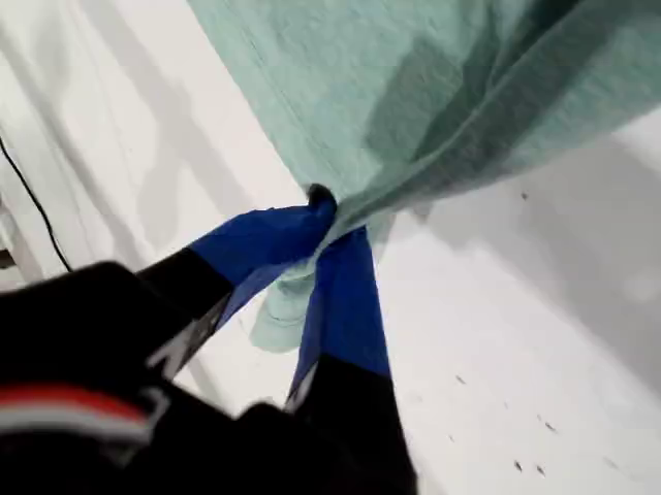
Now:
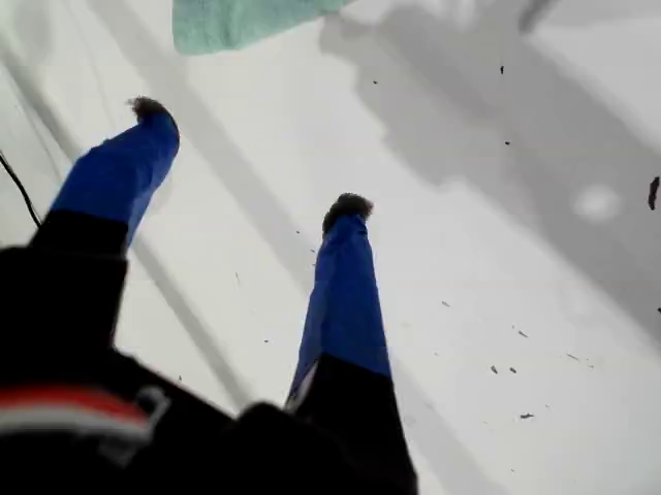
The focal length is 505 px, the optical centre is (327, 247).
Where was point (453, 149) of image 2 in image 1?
[461, 221]
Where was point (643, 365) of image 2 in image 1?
out of view
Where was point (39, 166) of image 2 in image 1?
[64, 202]
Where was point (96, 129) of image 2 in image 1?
[114, 171]
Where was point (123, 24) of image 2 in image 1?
[139, 73]
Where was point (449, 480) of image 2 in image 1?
out of view
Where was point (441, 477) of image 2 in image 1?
out of view
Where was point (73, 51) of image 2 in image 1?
[95, 95]
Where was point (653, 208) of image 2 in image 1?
out of view
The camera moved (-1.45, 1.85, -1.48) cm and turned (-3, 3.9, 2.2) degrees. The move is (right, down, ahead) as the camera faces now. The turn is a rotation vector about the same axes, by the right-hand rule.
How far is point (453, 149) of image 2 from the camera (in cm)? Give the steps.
Match in image 1: (461, 221)
Lens distortion: small
Corrected for the turn = (461, 221) rotated by (3, -3.9, -2.2) degrees = (424, 191)
Disparity in y = 191 - 149 = 42 px
Pixels from centre = 191 - 247 = -56 px
Depth = (focal length × move down - pixels from centre × move ahead) / disparity = (505 × 1.85 - (-56) × (-1.48)) / 42 = (934.25 - 82.88) / 42 = 851.37 / 42 = 20.3 cm
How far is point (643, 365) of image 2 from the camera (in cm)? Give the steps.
Match in image 1: out of view, so can't triangulate
Depth ≈ 19.8 cm
